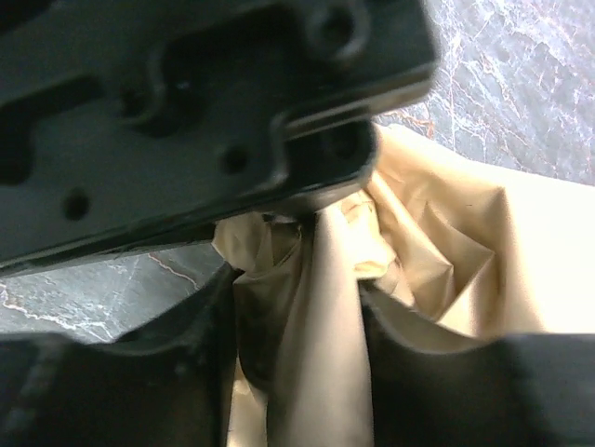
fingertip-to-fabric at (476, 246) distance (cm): 8.3
